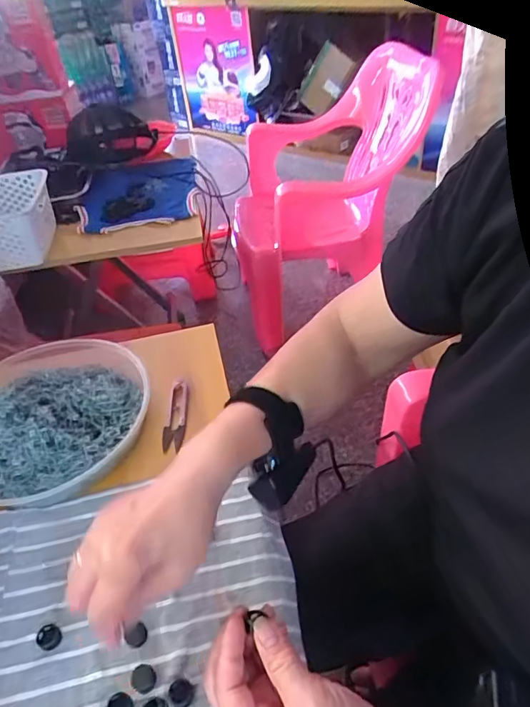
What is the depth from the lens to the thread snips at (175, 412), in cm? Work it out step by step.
Edge pixels: (181, 379), (166, 453)
Actual span across the view: about 8.5 cm
Span in pixels = sqrt((181 - 166)^2 + (453 - 379)^2) = 76 px
Focal length: about 480 px
Distance = focal length * actual span / span in pixels = 480 * 8.5 / 76 = 53.7 cm
